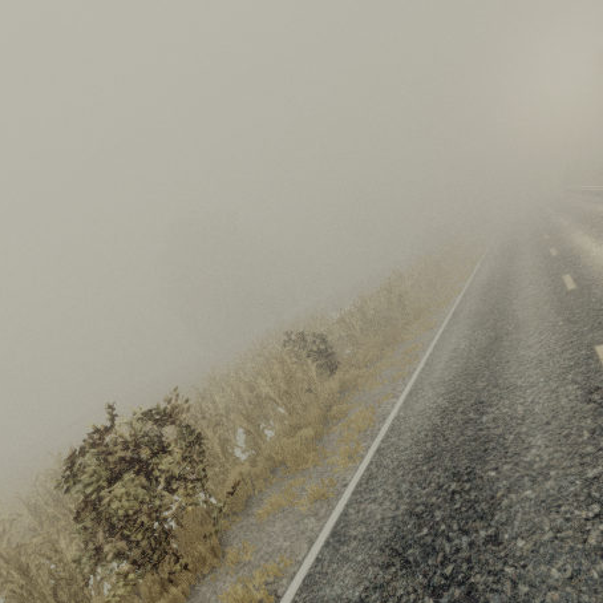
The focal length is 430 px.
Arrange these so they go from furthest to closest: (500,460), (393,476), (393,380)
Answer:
1. (393,380)
2. (393,476)
3. (500,460)

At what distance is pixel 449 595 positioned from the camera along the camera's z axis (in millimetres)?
3265

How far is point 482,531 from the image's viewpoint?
12.2ft

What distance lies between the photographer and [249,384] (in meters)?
13.6

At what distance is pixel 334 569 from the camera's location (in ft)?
14.4

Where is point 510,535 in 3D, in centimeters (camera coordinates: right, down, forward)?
(181, 203, 350)

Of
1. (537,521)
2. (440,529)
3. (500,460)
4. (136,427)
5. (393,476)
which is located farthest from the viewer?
(136,427)

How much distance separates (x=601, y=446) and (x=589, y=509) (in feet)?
2.96

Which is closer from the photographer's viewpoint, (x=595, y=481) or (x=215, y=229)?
(x=595, y=481)

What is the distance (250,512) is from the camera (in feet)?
23.7

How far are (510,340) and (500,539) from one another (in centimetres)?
548

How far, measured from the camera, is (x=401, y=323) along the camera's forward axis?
16.3 metres

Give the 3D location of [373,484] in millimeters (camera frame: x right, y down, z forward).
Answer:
(999, 2490, 5670)

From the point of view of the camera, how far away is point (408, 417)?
7.25 meters

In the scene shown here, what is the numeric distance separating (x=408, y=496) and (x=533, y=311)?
6363mm

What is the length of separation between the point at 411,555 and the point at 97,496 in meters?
4.95

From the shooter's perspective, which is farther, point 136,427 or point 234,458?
point 234,458

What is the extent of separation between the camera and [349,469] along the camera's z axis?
6.72 m

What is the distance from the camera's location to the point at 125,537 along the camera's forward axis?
7.02 meters
